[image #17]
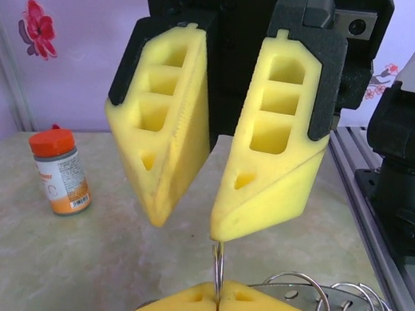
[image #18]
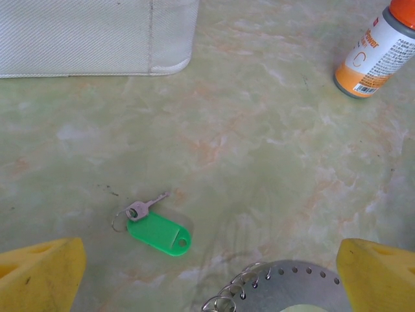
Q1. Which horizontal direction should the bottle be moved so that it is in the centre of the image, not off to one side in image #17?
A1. Right.

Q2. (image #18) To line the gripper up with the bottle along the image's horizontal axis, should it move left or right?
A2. Right.

